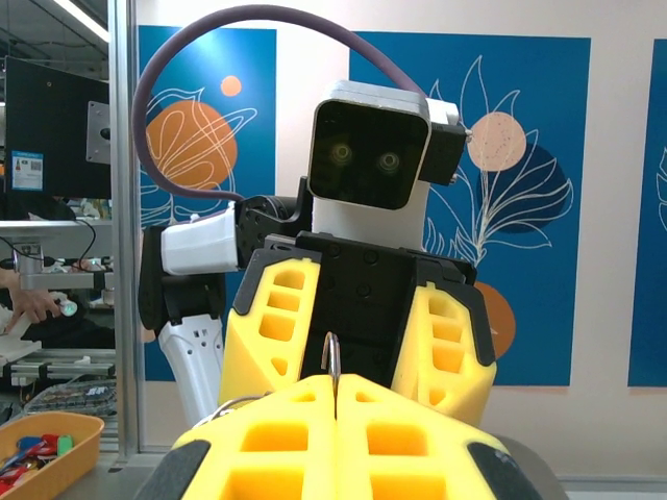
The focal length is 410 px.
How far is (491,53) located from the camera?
0.687 meters

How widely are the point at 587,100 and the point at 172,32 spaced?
71.5 cm

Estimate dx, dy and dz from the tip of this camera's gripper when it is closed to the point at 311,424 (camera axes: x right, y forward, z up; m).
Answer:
(-0.005, -0.024, 0.004)

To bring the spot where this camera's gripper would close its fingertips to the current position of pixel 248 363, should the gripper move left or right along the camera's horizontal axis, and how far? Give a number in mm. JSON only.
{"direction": "left", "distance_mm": 25}

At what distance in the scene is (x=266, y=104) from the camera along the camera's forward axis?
2.277ft

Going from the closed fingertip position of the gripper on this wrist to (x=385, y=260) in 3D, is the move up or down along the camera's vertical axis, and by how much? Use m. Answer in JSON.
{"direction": "up", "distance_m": 0.029}

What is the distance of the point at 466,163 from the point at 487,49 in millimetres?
192

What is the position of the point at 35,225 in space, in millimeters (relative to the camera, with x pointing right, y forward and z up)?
(-534, 733, 44)

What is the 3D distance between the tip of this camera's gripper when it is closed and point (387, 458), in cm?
3.5

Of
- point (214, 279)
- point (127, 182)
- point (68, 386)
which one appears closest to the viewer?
point (214, 279)

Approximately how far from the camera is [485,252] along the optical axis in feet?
2.360

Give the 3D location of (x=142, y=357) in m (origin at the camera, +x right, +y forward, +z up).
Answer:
(-0.336, 0.724, -0.192)

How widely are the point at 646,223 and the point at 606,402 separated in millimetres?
334

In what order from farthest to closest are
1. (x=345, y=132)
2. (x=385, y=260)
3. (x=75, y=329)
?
(x=75, y=329), (x=385, y=260), (x=345, y=132)

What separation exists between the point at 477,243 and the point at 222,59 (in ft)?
1.768

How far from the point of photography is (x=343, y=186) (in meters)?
0.162

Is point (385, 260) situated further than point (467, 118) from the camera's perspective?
No

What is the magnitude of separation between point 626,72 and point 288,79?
0.575 m

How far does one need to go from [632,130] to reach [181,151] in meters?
0.776

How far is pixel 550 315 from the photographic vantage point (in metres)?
0.729

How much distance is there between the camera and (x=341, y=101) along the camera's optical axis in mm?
141

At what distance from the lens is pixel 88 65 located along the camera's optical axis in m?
4.378

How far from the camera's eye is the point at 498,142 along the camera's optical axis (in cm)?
70.5

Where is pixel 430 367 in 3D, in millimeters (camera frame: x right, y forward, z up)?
(29, 120, -35)

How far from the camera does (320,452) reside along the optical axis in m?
0.061

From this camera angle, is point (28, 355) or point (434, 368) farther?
point (28, 355)
